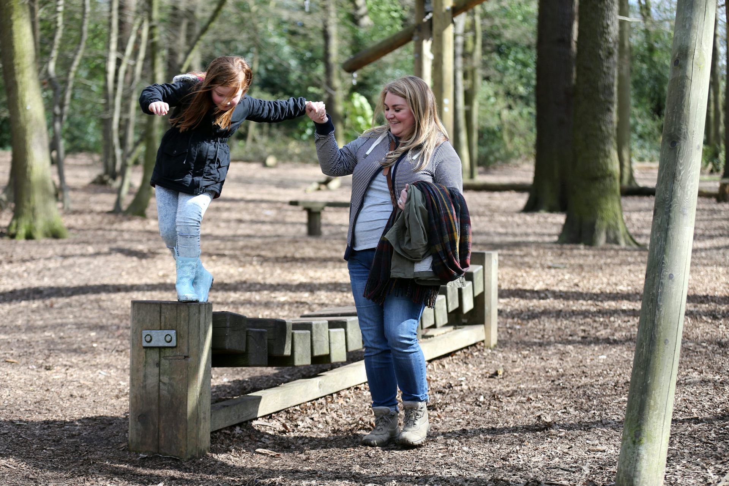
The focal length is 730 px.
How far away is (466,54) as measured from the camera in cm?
2216

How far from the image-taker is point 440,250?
3.24m

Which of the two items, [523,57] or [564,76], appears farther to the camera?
[523,57]

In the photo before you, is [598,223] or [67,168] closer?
[598,223]

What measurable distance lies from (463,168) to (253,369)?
1582cm

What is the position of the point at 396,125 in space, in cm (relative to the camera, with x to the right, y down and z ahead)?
(15, -56, 343)

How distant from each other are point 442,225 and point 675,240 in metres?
0.99

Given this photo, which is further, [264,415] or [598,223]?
[598,223]

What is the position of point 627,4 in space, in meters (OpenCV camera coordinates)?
(5.89, -5.33, 16.23)

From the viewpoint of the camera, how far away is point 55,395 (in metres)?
4.54

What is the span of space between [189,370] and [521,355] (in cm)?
279

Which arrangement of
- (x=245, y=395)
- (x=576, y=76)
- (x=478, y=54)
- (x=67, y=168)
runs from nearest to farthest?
(x=245, y=395) < (x=576, y=76) < (x=478, y=54) < (x=67, y=168)

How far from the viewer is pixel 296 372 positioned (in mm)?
5172

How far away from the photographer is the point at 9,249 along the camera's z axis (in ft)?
31.6

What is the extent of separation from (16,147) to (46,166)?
1.53ft

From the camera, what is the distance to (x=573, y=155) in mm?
9625

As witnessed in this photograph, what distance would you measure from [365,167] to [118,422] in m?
2.04

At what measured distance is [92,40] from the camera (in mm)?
16453

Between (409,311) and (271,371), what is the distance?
2.14 metres

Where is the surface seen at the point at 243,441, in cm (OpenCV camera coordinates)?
(-64, 104, 380)

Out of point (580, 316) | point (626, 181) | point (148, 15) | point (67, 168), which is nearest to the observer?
point (580, 316)

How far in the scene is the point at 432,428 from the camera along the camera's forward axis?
3889 mm

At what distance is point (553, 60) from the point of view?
513 inches
